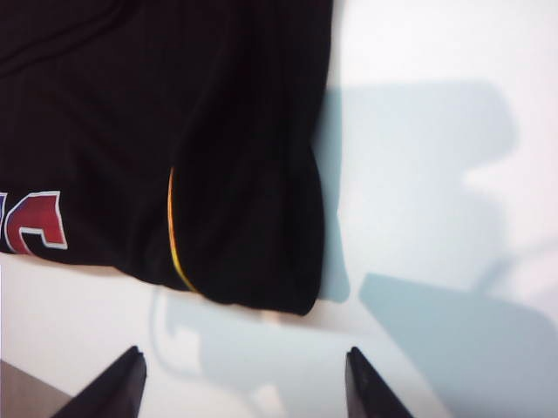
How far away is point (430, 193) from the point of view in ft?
0.434

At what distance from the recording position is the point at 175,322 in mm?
206

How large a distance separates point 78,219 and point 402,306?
16.1 centimetres

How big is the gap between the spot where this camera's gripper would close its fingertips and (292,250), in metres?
0.061

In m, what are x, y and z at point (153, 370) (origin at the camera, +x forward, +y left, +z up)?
(0.219, 0.072, -0.090)

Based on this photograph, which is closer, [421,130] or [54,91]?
[421,130]

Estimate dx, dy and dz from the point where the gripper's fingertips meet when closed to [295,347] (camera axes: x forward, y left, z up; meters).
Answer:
(0.070, -0.014, -0.021)

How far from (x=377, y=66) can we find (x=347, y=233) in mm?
61

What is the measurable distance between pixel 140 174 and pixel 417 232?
143mm

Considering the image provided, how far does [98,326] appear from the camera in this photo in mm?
246

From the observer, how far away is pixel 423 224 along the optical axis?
0.440 ft

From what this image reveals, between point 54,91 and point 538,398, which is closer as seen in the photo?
point 538,398

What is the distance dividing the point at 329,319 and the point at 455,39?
0.108 meters

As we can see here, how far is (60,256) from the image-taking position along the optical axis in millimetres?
217

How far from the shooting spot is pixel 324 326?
0.157m

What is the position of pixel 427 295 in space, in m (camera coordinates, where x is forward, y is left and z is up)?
(0.135, -0.049, -0.030)

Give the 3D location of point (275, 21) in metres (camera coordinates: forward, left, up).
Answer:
(0.152, 0.003, 0.071)

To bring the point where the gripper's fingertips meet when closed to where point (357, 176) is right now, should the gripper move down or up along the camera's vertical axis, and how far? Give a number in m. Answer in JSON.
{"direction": "up", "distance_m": 0.049}

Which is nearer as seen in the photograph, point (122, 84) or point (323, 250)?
point (323, 250)

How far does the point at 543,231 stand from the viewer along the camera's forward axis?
11.5 centimetres

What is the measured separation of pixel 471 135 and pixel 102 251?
0.171 meters

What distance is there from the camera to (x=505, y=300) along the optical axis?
0.122 m

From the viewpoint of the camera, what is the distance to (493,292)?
4.86 inches

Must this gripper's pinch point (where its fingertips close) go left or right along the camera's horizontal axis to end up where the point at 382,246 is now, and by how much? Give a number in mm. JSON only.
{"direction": "right", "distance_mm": 44}

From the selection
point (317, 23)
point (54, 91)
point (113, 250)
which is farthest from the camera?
point (54, 91)

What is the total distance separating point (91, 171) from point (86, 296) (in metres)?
0.084

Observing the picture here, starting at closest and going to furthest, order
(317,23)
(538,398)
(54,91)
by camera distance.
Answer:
1. (538,398)
2. (317,23)
3. (54,91)
